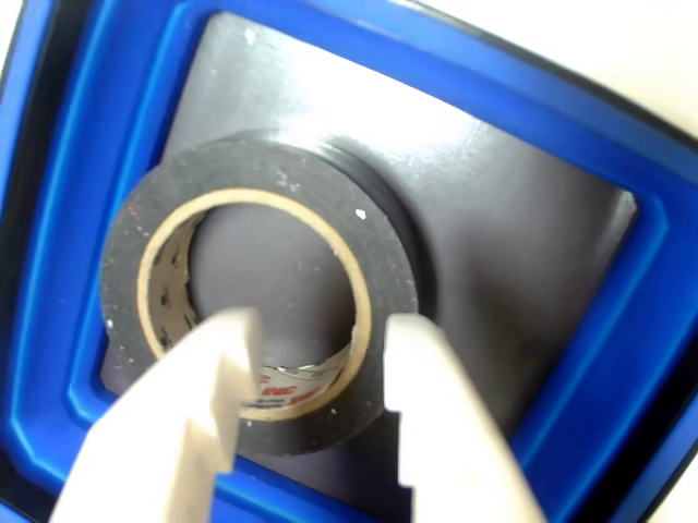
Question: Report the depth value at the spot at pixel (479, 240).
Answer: About 0.153 metres

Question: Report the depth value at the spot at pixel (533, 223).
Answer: About 0.148 metres

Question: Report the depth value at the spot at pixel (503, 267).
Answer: About 0.154 metres

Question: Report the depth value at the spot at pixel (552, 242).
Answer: About 0.148 metres

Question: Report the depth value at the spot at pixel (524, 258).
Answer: About 0.152 metres

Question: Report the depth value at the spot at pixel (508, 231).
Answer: About 0.150 metres

